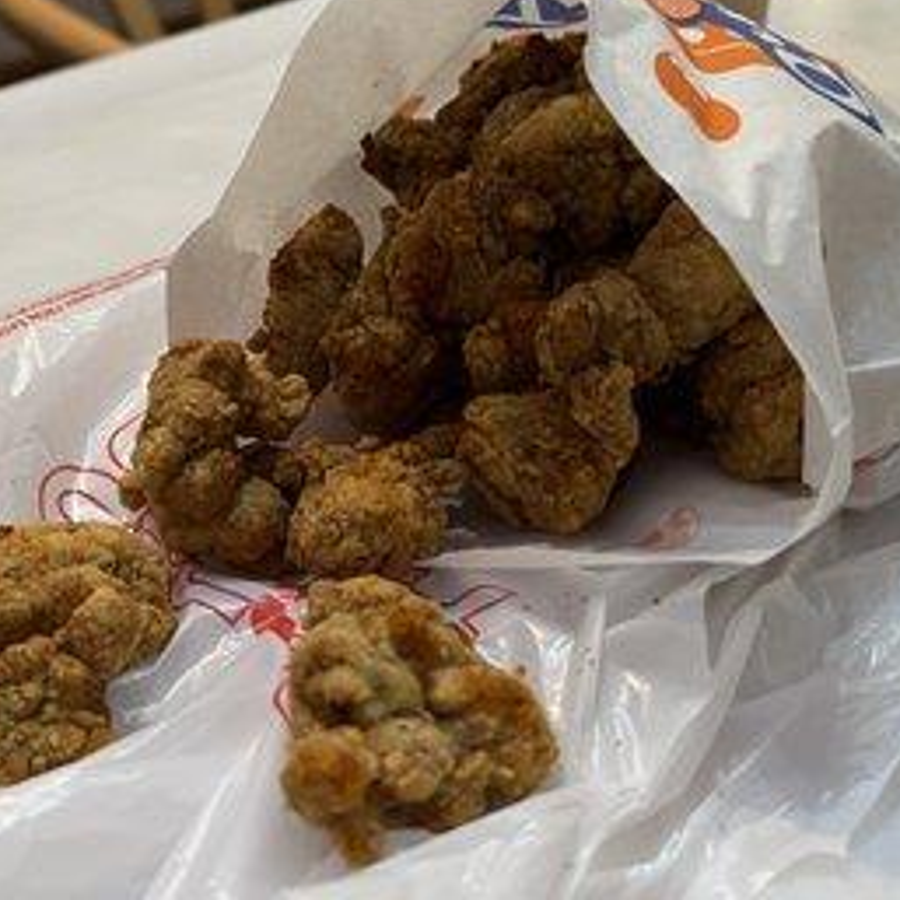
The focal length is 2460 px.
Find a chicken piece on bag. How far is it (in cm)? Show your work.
Position in the image: (404, 719)
Opposite edges: (302, 635), (499, 807)
Span in pixels = sqrt((499 - 302)^2 + (807 - 635)^2) = 262 px
Actual span: about 4.5 cm
Depth = focal length * actual span / span in pixels = 2460 * 4.5 / 262 = 42.3 cm
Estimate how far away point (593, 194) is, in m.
0.485
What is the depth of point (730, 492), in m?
0.472
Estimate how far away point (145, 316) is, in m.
0.528
